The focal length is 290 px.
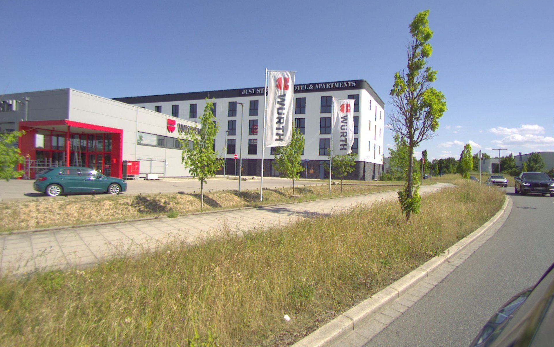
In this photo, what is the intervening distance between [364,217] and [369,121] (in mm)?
40549

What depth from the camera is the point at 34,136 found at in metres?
22.9

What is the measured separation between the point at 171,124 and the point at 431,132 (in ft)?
94.5

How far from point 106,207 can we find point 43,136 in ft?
71.9

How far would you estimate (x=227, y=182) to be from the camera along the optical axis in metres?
29.3

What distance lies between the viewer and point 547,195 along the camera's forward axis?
20.0m

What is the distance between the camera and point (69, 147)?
2155 cm

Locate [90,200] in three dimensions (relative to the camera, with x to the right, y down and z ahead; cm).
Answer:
(-862, 120, 1325)

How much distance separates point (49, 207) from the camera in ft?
39.0

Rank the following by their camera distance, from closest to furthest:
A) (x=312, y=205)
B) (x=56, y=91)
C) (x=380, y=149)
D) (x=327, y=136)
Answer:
(x=312, y=205)
(x=56, y=91)
(x=327, y=136)
(x=380, y=149)

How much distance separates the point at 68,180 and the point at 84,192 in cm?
204

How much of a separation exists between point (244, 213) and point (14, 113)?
25.9 metres

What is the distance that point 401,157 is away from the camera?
4685 cm

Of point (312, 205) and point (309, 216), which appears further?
point (312, 205)

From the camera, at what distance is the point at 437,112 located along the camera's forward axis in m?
7.28

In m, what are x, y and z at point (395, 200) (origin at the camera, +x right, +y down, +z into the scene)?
(3.81, 0.83, 9.34)

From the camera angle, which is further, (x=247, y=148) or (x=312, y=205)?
(x=247, y=148)

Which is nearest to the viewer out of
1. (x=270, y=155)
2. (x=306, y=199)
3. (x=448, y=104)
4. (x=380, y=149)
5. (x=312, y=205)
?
(x=448, y=104)

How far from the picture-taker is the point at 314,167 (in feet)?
147

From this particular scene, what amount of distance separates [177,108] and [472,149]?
50094mm

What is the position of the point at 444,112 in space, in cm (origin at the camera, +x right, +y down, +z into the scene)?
(433, -153, 749)

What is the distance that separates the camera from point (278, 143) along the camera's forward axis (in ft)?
50.5

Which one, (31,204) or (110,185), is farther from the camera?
(110,185)
